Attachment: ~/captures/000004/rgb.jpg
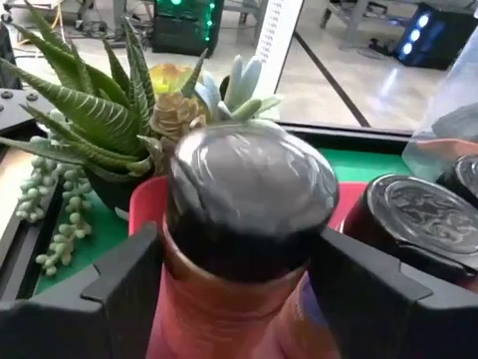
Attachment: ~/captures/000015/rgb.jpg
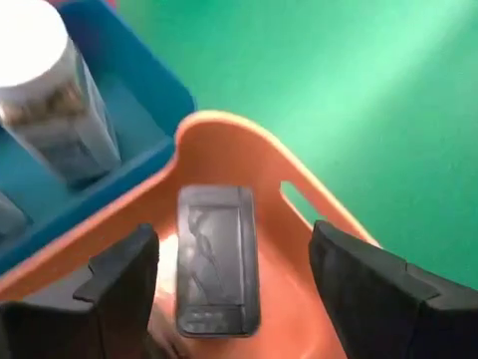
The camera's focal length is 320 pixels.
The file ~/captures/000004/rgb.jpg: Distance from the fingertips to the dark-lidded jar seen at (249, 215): 1.4 inches.
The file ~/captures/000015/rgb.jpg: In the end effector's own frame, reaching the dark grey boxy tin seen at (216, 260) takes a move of 0.2 inches to the left, 0.4 inches down and 0.1 inches forward.
